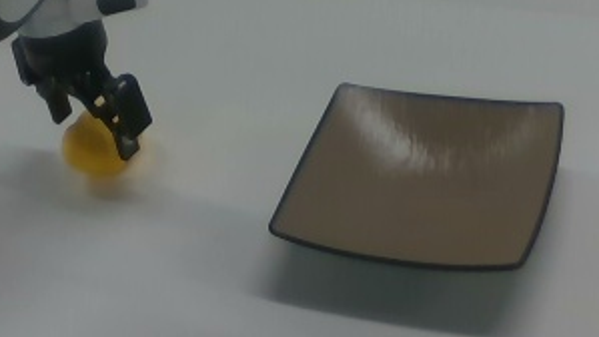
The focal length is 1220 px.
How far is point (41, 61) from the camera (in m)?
1.065
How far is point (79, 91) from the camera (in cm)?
110.0
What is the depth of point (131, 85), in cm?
107.8
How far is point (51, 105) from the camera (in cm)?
117.9
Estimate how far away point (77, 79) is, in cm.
109.9
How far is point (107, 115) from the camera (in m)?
1.108
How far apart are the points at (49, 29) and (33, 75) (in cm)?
15.9
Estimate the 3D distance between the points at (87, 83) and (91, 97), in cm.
1.9
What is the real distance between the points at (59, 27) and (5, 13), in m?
0.112
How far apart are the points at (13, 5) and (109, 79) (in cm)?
18.2
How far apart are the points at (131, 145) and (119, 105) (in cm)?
7.0
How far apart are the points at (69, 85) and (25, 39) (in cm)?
7.0
